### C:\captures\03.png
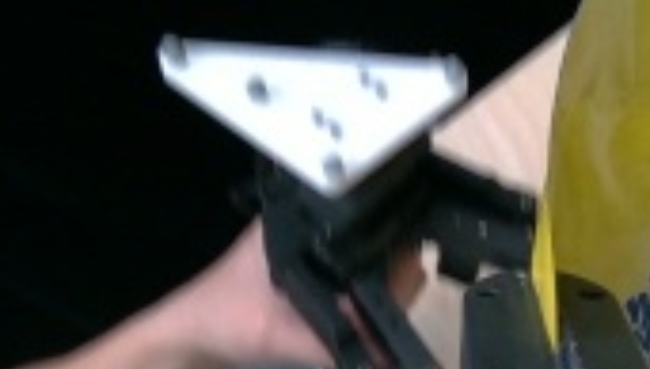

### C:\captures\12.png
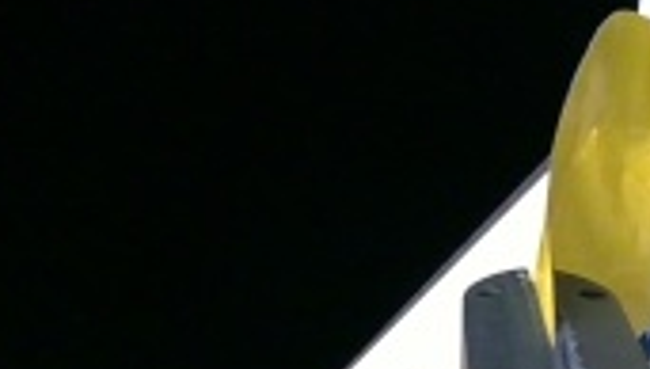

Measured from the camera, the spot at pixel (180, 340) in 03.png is 437mm away.
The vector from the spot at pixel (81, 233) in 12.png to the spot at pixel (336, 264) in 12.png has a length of 324mm.
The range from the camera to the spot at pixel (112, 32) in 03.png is 1070mm.
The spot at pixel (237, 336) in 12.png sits 1091mm from the camera.
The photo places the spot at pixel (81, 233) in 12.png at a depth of 992mm.
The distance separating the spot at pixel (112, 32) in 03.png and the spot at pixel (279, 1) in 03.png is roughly 204mm.
